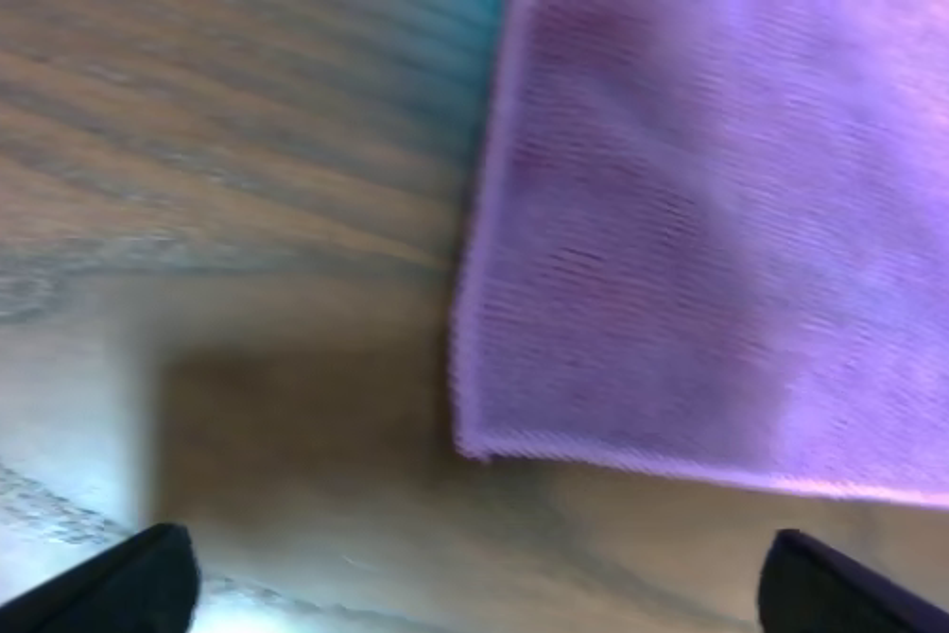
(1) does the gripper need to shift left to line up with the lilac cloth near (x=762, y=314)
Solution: No
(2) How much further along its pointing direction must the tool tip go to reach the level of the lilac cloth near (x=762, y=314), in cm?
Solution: 5.8
